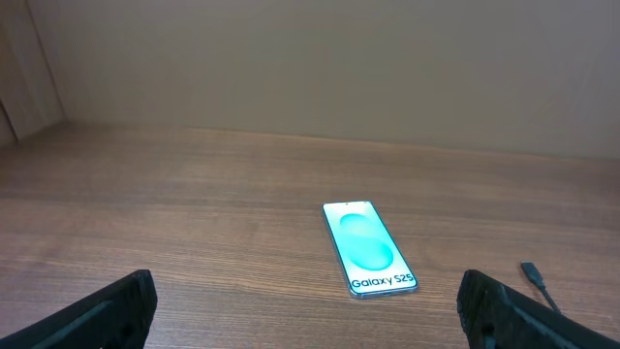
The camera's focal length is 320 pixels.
Should the TCP slide left or right to align with the phone?
=> right
What distance separates the phone from the camera in meters? Just the number.
=> 0.321
